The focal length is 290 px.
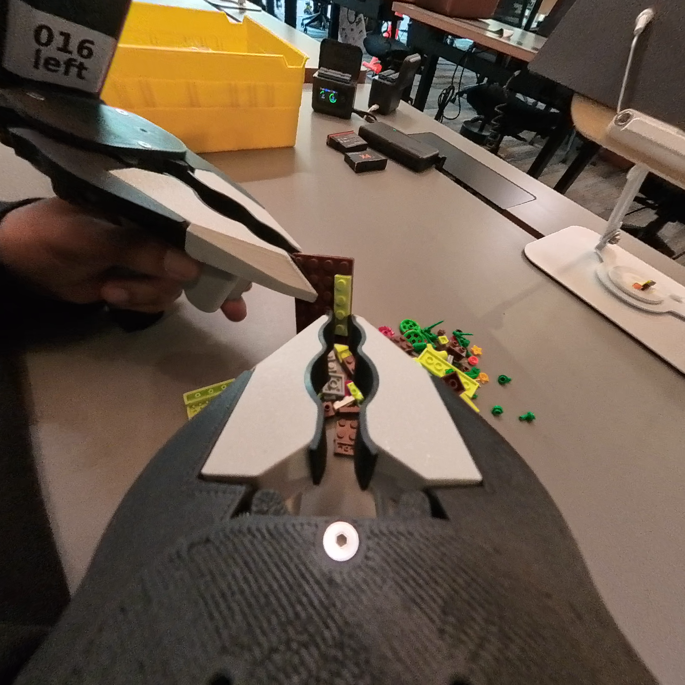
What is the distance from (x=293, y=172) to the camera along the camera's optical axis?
390 mm

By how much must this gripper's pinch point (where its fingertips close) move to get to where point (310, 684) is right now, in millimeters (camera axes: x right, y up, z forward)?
(-4, -58, -116)

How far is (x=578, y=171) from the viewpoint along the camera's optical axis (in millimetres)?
1536

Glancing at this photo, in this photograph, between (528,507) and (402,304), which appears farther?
(402,304)

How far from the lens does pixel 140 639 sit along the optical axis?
0.040m

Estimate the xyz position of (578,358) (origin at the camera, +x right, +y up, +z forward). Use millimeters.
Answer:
(222, -15, 271)

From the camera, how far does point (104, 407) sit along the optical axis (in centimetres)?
18.0

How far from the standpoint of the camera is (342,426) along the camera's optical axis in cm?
19.2

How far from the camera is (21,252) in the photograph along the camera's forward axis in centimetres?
15.6

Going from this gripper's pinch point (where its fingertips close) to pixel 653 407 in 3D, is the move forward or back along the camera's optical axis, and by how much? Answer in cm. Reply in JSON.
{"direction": "forward", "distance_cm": 9.6}

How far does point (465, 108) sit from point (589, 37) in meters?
3.764

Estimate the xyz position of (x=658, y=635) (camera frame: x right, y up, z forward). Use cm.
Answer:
(17.1, -15.9, 15.6)

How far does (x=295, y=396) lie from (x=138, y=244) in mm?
122

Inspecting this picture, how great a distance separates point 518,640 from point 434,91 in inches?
175.95

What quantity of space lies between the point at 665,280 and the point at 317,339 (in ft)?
1.641

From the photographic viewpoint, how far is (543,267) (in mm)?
344

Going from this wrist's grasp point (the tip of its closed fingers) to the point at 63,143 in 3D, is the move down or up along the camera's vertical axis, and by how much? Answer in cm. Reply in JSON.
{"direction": "up", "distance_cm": 6.9}

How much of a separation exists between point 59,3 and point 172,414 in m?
0.196

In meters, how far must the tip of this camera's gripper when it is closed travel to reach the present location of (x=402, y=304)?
0.139

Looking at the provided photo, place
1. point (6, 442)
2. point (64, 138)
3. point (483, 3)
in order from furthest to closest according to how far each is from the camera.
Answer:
1. point (483, 3)
2. point (6, 442)
3. point (64, 138)

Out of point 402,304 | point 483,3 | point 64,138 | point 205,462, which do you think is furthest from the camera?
point 483,3

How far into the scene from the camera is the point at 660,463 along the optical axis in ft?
0.713

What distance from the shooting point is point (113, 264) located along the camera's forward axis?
0.510 feet

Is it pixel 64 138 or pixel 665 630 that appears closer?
pixel 64 138

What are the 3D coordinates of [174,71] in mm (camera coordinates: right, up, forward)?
(-176, 285, 303)

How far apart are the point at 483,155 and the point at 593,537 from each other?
60.5 centimetres
